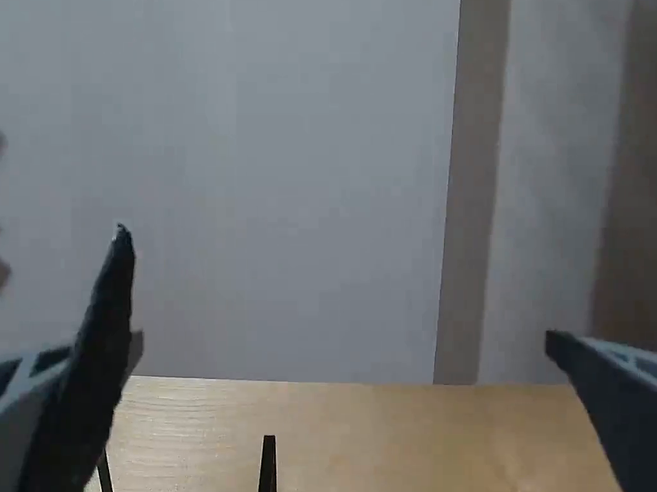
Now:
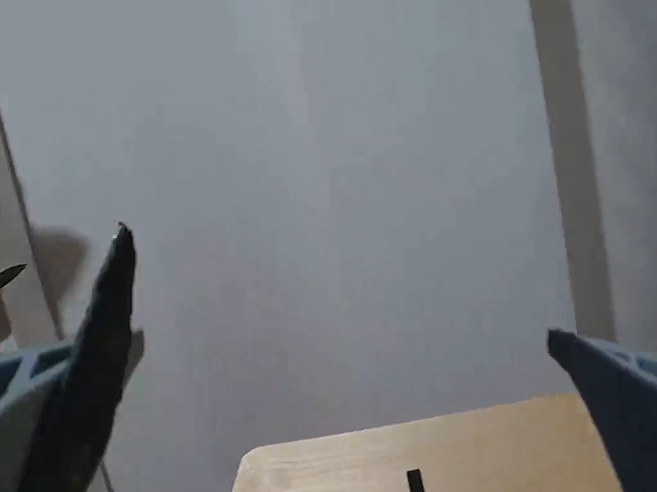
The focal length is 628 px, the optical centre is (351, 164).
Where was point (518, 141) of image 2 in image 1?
[421, 133]
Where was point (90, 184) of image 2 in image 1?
[14, 83]
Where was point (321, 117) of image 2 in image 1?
[241, 69]
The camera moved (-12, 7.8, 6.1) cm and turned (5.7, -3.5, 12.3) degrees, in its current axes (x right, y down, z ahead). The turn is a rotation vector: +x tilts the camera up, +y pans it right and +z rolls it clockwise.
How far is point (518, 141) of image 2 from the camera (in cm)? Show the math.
In image 1: (421, 133)
Lens distortion: small
Corrected for the turn = (421, 133) rotated by (-5.7, 3.5, -12.3) degrees = (458, 177)
Disparity in x = 458 − 518 = -60 px
Pixels from centre = 458 − 351 = 107 px
Depth = (focal length × move right − pixels from centre × move ahead) / disparity = (628 × (-12) − 107 × 6.1) / (-60) = (-7536 − 652.7) / (-60) = -8188.7 / (-60) = 136.5 cm
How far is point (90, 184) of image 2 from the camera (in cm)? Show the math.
In image 1: (14, 83)
Lens distortion: too large to triangulate
Estimated depth ≈ 156.5 cm
